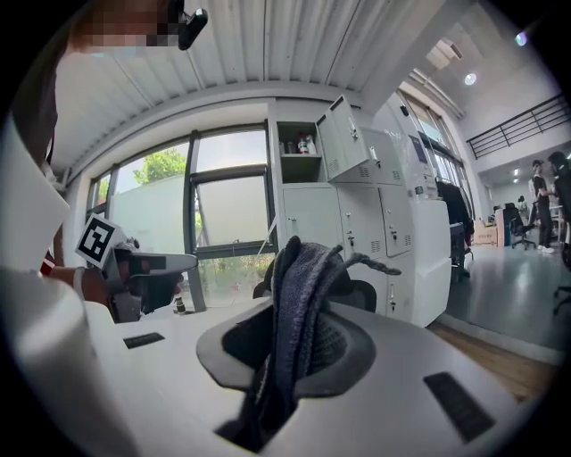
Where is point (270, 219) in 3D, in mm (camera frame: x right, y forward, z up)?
(-196, 1405, 117)

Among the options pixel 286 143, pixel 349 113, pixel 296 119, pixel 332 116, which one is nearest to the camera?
pixel 349 113

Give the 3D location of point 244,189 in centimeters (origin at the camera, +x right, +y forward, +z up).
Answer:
(-50.8, 146.8, 46.3)

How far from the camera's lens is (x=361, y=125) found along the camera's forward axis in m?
1.362

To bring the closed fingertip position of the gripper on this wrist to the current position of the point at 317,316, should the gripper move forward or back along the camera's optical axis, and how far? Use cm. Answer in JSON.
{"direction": "back", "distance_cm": 3.4}

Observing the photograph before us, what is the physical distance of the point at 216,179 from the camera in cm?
139.7

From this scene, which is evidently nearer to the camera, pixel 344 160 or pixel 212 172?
pixel 344 160

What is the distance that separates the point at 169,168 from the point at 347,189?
6.632 feet

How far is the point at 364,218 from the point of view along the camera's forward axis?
722mm

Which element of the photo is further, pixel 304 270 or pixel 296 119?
pixel 296 119

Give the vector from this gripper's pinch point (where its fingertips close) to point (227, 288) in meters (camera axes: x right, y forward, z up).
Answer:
(-0.687, 1.256, -0.595)

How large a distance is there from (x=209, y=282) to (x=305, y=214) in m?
1.349

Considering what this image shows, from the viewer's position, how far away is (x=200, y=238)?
53.97 inches

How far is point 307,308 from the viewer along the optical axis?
7.2cm

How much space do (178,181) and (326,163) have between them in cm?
165.3

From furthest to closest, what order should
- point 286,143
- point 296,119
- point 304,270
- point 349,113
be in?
1. point 296,119
2. point 286,143
3. point 349,113
4. point 304,270

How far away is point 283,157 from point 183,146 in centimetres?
161.2

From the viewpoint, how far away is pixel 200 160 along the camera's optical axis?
4.593 feet

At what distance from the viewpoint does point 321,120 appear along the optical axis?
0.706 metres

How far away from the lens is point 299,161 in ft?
2.629

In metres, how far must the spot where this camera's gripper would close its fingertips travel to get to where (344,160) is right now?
0.689

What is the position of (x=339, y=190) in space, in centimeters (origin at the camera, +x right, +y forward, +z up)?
(27.7, 71.4, 22.2)

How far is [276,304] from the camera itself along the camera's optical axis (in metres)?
0.082

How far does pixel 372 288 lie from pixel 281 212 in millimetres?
521

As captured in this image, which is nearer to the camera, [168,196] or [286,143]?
[286,143]

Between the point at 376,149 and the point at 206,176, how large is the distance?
64.55 inches

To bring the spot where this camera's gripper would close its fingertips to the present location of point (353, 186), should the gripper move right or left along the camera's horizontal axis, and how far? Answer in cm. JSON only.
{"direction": "right", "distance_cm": 38.1}
